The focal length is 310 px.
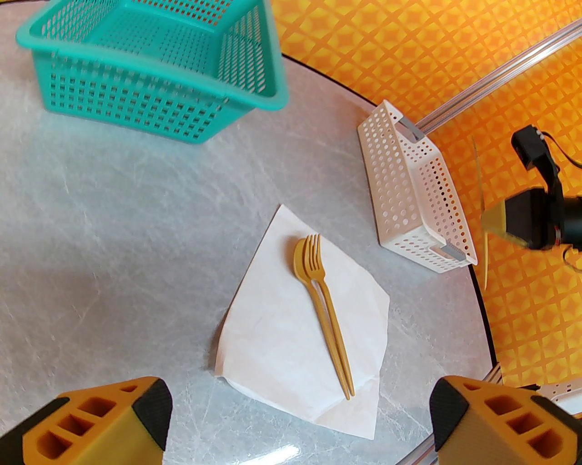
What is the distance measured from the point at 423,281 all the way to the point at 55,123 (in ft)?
1.84

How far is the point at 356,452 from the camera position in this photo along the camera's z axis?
262 millimetres

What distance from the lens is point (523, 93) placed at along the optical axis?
1.869 ft

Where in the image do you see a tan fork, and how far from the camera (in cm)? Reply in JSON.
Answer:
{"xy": [314, 263], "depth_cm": 31.2}

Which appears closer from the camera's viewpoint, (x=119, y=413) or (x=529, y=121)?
(x=119, y=413)

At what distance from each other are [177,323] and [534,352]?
80.5 centimetres

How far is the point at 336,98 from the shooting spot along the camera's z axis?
570mm

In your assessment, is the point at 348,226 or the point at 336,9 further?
the point at 336,9

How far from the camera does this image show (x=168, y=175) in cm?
26.6

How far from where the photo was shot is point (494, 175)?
67.0 centimetres

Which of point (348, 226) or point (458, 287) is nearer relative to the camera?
point (348, 226)

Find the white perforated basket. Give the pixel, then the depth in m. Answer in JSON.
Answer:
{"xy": [409, 191], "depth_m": 0.408}

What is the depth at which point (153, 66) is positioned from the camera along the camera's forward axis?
0.544 ft

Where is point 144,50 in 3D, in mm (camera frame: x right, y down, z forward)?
(-197, -254, 302)

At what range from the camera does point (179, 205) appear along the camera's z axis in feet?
0.86

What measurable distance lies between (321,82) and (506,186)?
21.29 inches

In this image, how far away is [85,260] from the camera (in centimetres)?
19.0

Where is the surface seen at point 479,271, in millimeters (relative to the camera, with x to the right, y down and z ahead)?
(497, 78, 698)

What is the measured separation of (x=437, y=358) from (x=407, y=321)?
101mm
